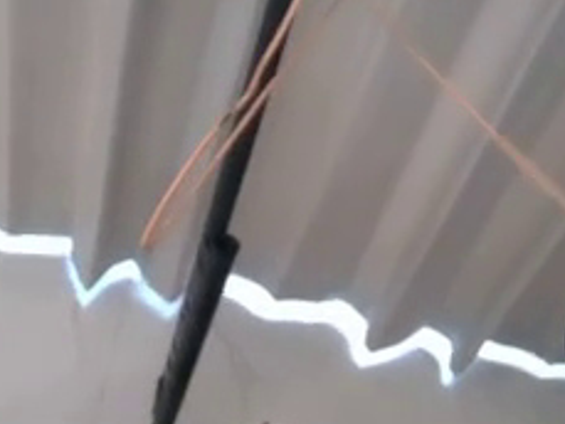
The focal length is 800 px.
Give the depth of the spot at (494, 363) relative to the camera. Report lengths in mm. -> The camera is 1707 mm from the spot at (494, 363).
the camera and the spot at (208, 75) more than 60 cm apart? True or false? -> True.
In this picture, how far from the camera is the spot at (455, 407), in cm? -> Estimated at 160.3 cm.
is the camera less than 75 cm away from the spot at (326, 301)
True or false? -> False.
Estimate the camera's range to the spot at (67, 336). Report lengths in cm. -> Close to 145.2 cm.
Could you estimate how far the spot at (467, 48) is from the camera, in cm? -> Maybe 127.2 cm.
